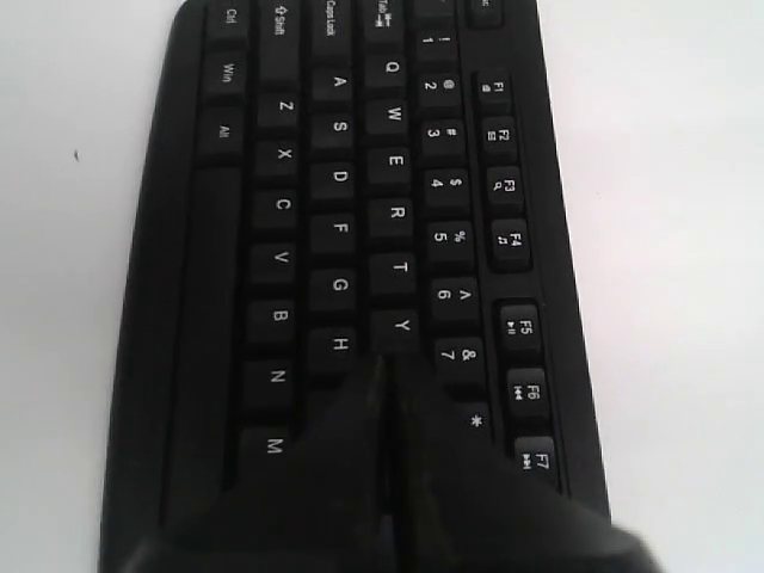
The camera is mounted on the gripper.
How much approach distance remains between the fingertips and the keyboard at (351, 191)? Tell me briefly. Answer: Still 9.0 centimetres.
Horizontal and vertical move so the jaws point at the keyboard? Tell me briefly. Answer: Go 1.0 centimetres to the left and 2.8 centimetres up.
